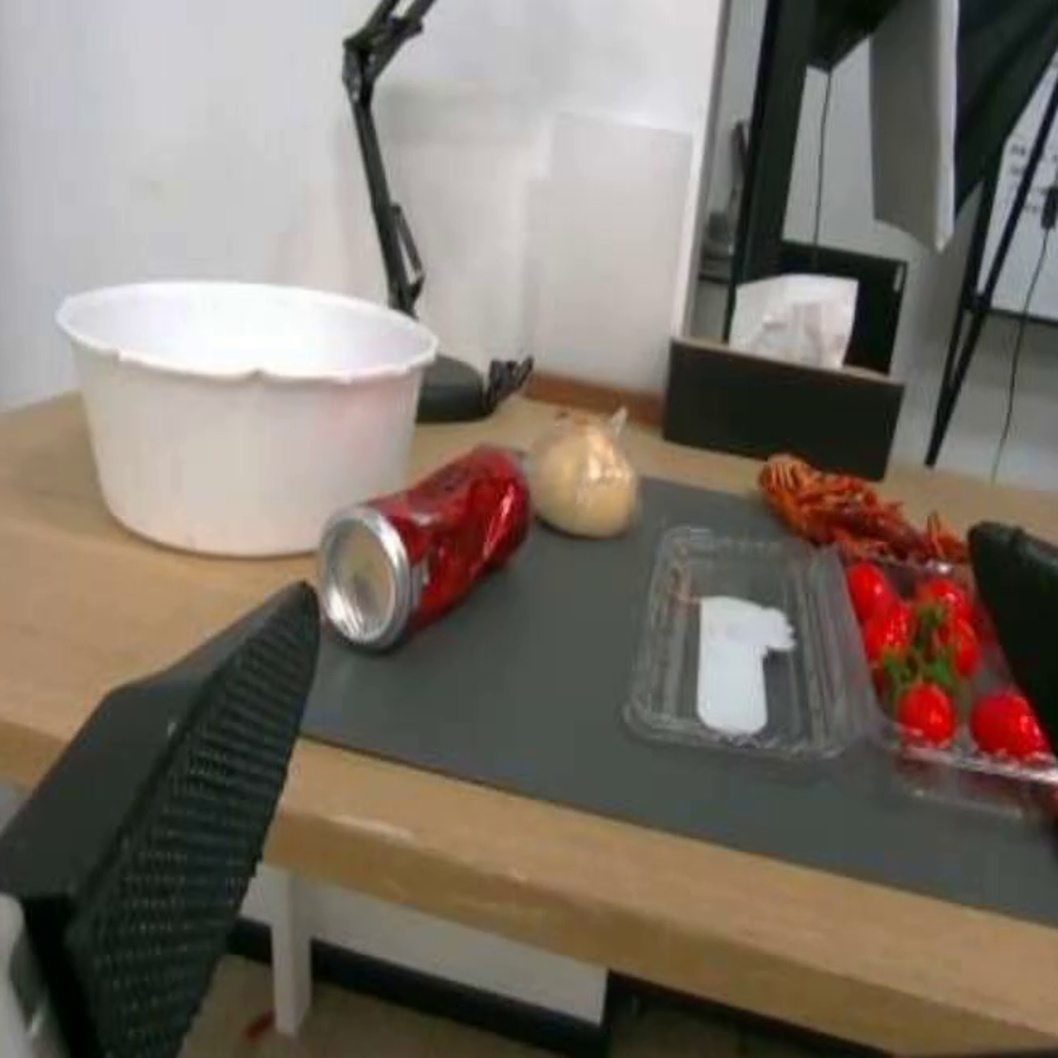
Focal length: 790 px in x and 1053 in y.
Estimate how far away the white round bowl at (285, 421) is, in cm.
44.8
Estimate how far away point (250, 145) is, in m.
0.939
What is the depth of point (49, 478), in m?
0.527
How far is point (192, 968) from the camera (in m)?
0.084
